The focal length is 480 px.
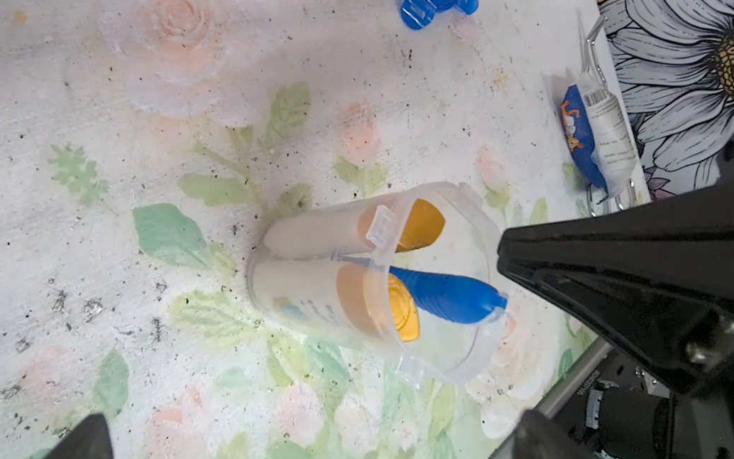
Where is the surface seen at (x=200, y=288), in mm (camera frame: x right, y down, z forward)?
(-101, 32, 284)

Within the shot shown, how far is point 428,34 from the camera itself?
16.73 inches

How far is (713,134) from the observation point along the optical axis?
0.659m

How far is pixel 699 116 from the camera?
2.170 feet

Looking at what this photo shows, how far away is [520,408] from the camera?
18.66 inches

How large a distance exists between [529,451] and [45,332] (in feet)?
0.768

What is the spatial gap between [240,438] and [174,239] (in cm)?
12.0

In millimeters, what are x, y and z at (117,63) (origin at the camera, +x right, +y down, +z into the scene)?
(-146, -91, 256)

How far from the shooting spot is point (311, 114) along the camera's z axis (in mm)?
341

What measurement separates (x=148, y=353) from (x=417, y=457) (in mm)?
222

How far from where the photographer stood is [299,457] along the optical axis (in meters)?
0.323

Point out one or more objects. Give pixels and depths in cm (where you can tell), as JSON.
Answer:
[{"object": "small blue-and-white packet", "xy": [593, 134], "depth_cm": 53.8}, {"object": "cup", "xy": [457, 369]}]

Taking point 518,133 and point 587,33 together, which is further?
point 587,33

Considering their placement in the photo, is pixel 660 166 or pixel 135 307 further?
pixel 660 166

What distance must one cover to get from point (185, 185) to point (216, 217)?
0.027 m

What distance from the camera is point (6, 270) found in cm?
22.2

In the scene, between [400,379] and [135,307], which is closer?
[135,307]

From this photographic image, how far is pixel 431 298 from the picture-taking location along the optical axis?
21.7 cm
